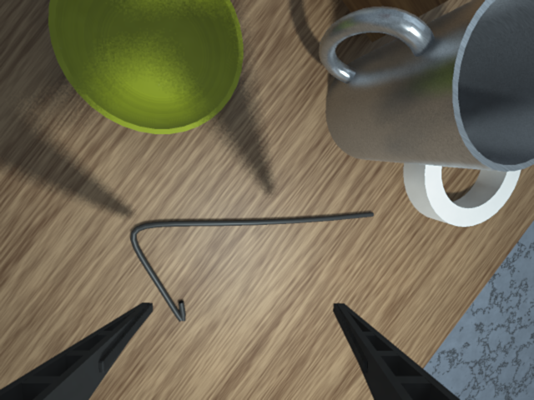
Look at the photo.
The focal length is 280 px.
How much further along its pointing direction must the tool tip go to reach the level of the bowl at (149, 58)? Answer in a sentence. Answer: Only counting the approach direction, the bowl is forward of the fingertip plane by 55 millimetres.
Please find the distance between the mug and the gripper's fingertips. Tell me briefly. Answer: Measured from the fingertips, the mug is 134 millimetres away.
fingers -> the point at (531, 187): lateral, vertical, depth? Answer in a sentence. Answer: In the end effector's own frame, reaching the point at (531, 187) takes a move of 298 millimetres to the right, 48 millimetres up and 166 millimetres forward.
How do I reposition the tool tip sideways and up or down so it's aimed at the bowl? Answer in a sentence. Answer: The sideways and vertical offset from the gripper's axis to the bowl is 62 millimetres to the left and 137 millimetres up.
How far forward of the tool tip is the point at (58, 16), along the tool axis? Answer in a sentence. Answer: Depth-wise, along the approach, the point at (58, 16) lies in front of the fingers by 29 millimetres.
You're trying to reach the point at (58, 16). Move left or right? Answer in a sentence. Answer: The side of the gripper that the point at (58, 16) is on is the left.
